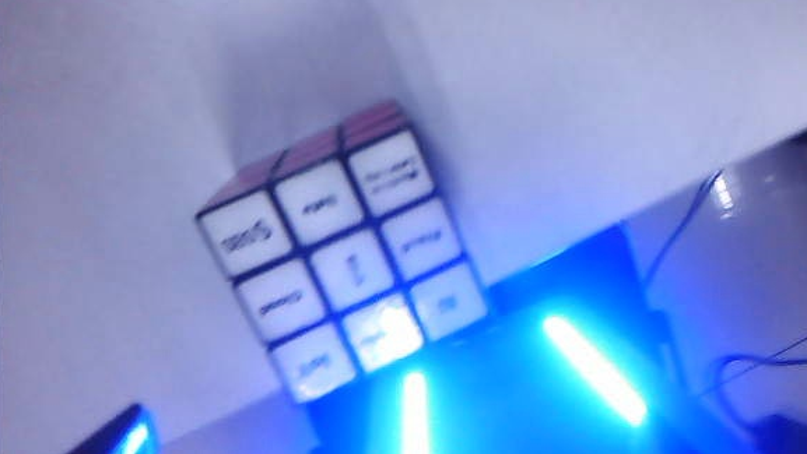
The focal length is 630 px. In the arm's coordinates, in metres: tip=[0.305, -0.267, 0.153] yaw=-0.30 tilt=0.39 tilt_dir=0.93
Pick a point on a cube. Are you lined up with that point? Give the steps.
Cube: pixel (283, 302)
Going straight down, the gripper lands at: (378, 269)
Offset right in the image ≈ -0.025 m
Offset up in the image ≈ -0.009 m
Image right, in the arm's axes = (cos(yaw), sin(yaw)) = (cos(-0.30), sin(-0.30)) = (0.955, -0.296)
Image up, in the arm's axes = (-sin(yaw), cos(yaw)) = (0.296, 0.955)
Move = offset right * image right + offset up * image up = -0.025 * (0.955, -0.296) + (-0.009) * (0.296, 0.955) = (-0.027, -0.001) m
Target = tip + move = (0.305, -0.267) + (-0.027, -0.001) = (0.278, -0.268) m
Distance to move = sqrt((-0.027)^2 + (-0.001)^2) = 0.027 m
Lined up (within 0.02 m)? 0.027 >= 0.02, so no
